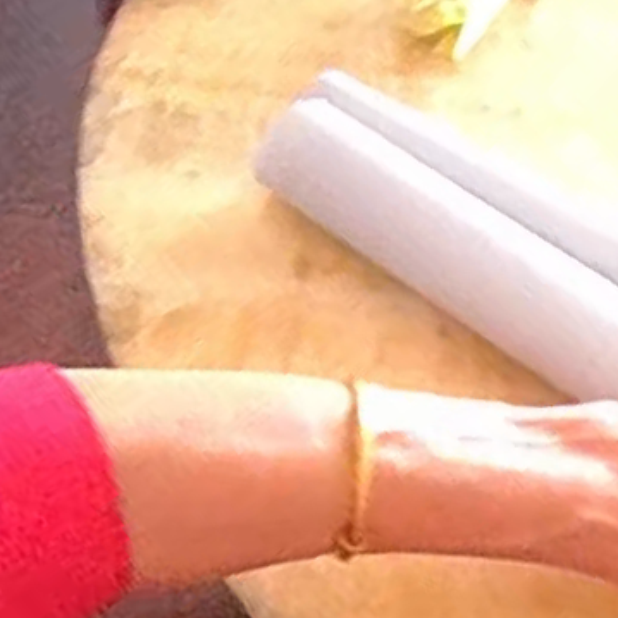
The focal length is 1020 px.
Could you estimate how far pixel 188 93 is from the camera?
0.546 m

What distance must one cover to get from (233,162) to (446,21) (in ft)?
0.521

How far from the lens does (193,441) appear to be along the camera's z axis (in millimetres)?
275

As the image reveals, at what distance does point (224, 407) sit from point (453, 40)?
0.358 metres

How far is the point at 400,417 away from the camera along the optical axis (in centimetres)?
29.7

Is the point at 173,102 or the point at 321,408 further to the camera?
the point at 173,102

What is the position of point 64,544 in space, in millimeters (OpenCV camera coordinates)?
(-58, 57, 254)

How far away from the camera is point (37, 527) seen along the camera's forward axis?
253mm

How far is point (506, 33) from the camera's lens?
606mm

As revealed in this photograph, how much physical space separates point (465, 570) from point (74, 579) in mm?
148

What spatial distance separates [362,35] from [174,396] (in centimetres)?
36.3

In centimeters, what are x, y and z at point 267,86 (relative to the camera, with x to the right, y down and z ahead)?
(-2.1, -12.0, 55.6)

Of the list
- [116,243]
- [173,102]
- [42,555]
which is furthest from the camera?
[173,102]

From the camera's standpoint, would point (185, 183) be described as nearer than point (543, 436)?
No

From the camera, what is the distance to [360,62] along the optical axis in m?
0.572

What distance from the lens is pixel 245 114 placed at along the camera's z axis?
53.2cm

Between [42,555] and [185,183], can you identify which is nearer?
[42,555]

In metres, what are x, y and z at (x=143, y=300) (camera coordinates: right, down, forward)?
(-0.068, -0.004, 0.439)

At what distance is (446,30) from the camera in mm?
572

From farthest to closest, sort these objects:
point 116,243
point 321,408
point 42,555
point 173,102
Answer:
point 173,102 → point 116,243 → point 321,408 → point 42,555

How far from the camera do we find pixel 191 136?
51.9cm

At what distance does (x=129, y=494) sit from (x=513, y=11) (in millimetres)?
456
